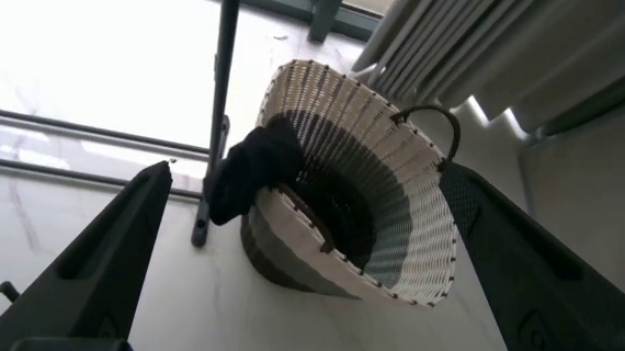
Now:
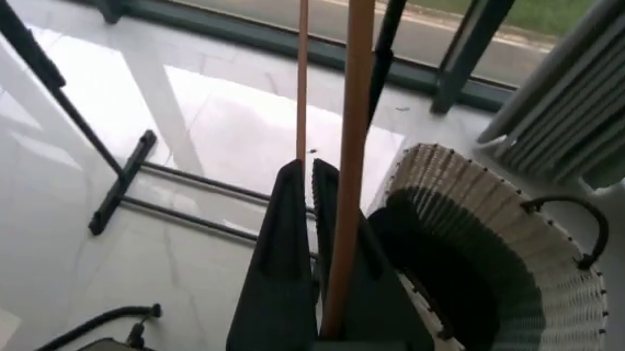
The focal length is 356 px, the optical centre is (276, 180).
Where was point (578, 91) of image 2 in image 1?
[434, 14]
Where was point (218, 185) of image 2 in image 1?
[77, 128]
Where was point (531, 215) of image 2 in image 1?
[399, 126]
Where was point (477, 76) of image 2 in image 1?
[348, 3]
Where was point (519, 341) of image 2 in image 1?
[392, 246]
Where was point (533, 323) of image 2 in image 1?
[403, 227]
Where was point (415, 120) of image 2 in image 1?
[292, 49]
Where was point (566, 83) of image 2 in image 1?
[425, 5]
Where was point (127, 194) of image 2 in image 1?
out of view
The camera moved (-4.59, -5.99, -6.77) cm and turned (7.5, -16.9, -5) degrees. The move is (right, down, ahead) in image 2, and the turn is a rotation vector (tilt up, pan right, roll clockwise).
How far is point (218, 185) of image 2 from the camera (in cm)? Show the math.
Same point in image 1: (77, 128)
Lens distortion: small
Corrected for the turn = (77, 128) rotated by (-7.5, 16.9, 5) degrees = (202, 167)
Parallax in y = 167 - 185 = -18 px
Pixels from centre = 167 - 180 = -13 px
Depth = (focal length * move down - pixels from centre * move ahead) / parallax = (356 * (-5.99) - (-13) * (-6.77)) / (-18) = (-2132.44 - 88.01) / (-18) = -2220.45 / (-18) = 123.4 cm
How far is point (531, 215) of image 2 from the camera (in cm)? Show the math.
Same point in image 1: (399, 126)
Lens distortion: small
Corrected for the turn = (399, 126) rotated by (-7.5, 16.9, 5) degrees = (535, 186)
Parallax in y = 186 - 215 = -29 px
Pixels from centre = 186 - 180 = 6 px
Depth = (focal length * move down - pixels from centre * move ahead) / parallax = (356 * (-5.99) - 6 * (-6.77)) / (-29) = (-2132.44 - (-40.62)) / (-29) = -2091.82 / (-29) = 72.1 cm
